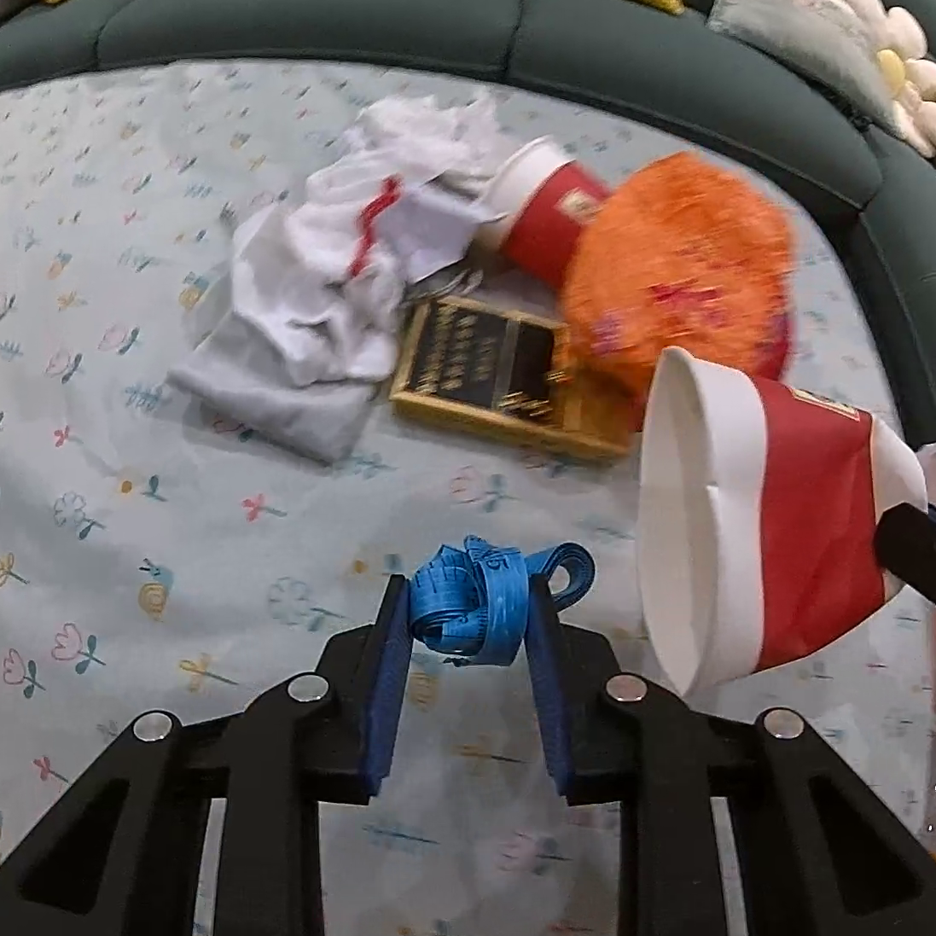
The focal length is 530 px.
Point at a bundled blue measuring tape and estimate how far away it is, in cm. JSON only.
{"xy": [471, 596], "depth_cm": 11.1}
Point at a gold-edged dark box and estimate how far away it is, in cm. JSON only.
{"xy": [475, 365], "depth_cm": 20.5}
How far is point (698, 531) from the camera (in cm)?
11.4
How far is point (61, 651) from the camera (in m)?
0.14
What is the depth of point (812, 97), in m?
0.64
